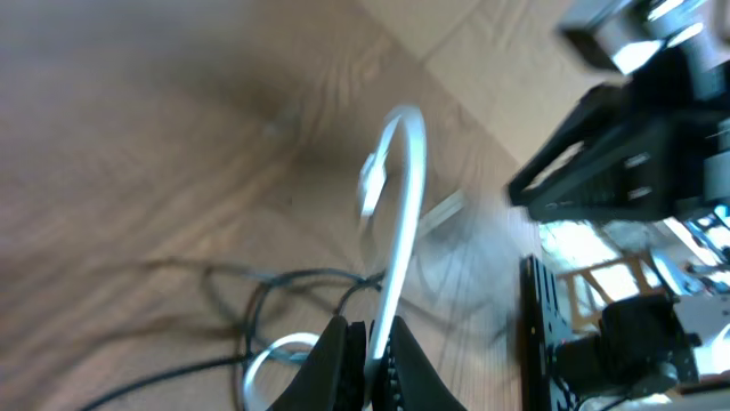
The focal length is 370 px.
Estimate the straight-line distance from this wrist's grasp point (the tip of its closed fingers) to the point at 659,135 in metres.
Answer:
0.190

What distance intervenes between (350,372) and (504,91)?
86.1 cm

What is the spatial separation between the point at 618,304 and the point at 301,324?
35.0 cm

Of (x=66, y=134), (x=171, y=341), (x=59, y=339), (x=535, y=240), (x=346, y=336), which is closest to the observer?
(x=346, y=336)

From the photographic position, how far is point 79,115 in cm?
27.5

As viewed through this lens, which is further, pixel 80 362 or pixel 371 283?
pixel 371 283

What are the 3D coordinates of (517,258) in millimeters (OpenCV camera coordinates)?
(252, 89, 624)

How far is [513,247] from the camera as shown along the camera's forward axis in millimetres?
636

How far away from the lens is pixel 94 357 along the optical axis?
207 mm

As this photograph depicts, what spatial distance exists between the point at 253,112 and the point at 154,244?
191 mm

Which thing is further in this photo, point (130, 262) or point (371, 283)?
point (371, 283)

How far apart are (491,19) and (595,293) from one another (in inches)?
70.85

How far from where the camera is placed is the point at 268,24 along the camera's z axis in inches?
20.22

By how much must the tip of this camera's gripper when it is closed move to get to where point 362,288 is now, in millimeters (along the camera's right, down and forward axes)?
(-5, 47, 269)

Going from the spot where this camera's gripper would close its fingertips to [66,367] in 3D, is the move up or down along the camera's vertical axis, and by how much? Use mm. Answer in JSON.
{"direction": "down", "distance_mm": 53}

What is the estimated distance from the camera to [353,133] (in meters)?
0.502

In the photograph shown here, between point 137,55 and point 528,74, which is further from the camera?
point 528,74

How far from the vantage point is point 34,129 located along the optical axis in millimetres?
251

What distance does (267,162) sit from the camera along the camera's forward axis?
1.225 ft

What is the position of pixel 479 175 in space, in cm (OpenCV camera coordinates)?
(21.4, -5.9, 71.0)

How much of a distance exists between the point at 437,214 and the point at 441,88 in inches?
16.52

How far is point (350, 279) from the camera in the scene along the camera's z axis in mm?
362

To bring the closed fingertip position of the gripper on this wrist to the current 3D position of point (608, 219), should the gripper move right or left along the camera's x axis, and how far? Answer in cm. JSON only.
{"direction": "right", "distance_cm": 14.3}

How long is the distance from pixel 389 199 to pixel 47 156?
336mm

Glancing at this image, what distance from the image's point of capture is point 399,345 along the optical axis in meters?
0.075

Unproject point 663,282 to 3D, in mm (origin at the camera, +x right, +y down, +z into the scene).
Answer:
(1350, 350, 1676)

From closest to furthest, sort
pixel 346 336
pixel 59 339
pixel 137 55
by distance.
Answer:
1. pixel 346 336
2. pixel 59 339
3. pixel 137 55
